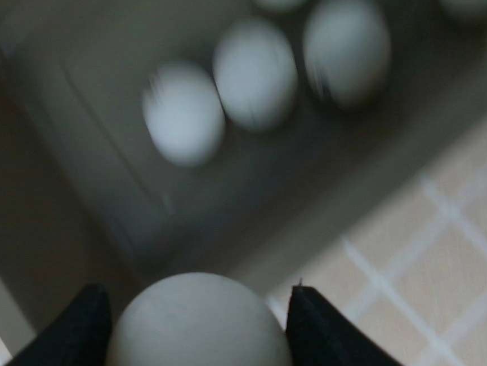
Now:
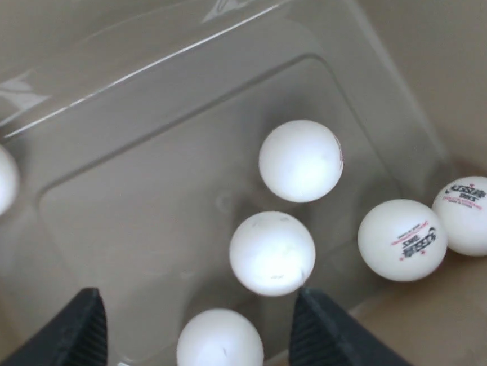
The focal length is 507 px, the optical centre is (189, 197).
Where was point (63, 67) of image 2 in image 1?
out of view
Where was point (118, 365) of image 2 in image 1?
[147, 188]
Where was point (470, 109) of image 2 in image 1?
out of view
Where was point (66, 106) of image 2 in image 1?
out of view
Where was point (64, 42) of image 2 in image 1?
out of view
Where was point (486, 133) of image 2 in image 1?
out of view
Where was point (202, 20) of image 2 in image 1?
out of view
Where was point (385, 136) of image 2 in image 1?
out of view
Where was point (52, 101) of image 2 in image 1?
out of view
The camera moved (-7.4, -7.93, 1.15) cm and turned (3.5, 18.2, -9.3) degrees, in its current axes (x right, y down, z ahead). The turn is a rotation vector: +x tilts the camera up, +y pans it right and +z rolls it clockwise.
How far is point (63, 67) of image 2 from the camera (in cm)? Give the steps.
Same point in image 1: out of view, so can't triangulate
Depth by eye ≈ 23.7 cm
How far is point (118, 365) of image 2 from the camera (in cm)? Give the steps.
Same point in image 1: (147, 188)
Lens distortion: small
Without the rotation = (147, 188) rotated by (-3.5, -18.2, 9.3) degrees = (-25, 199)
Shift in y = 199 - 365 = -166 px
Pixels from centre = 199 - 197 = 2 px
Depth = (focal length × move down - pixels from centre × move ahead) / shift = (507 × (-7.93) - 2 × 1.15) / (-166) = (-4020.51 - 2.3) / (-166) = -4022.81 / (-166) = 24.2 cm
